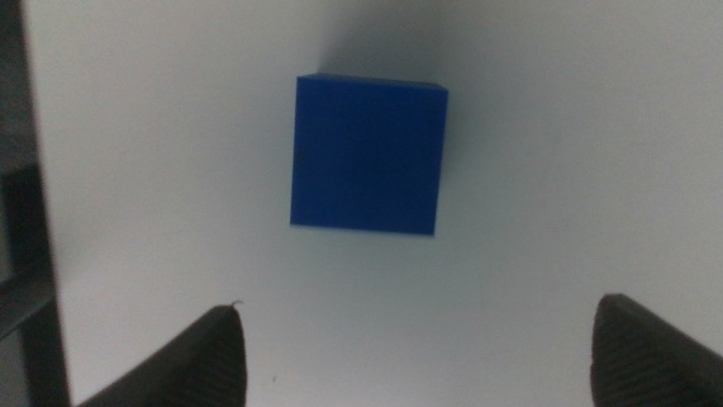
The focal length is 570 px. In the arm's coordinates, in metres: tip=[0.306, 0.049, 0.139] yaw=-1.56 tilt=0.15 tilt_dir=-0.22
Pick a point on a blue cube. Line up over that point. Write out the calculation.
Blue cube: at (370, 121)
Going straight down, the gripper lands at: (404, 235)
Error right in the picture ≈ -0.010 m
Error up in the picture ≈ 0.038 m
Picture right, in the arm's axes = (cos(yaw), sin(yaw)) = (cos(-1.56), sin(-1.56)) = (0.011, -1.000)
Picture up, in the arm's axes = (-sin(yaw), cos(yaw)) = (1.000, 0.011)
Move = error right × picture right + error up × picture up = -0.010 × (0.011, -1.000) + 0.038 × (1.000, 0.011) = (0.038, 0.010) m
New position = tip + move = (0.306, 0.049) + (0.038, 0.010) = (0.344, 0.059) m
Distance to move = √(0.038² + 0.010²) = 0.039 m
Lined up before the move (within 0.02 m)? 0.039 ≥ 0.02, so no
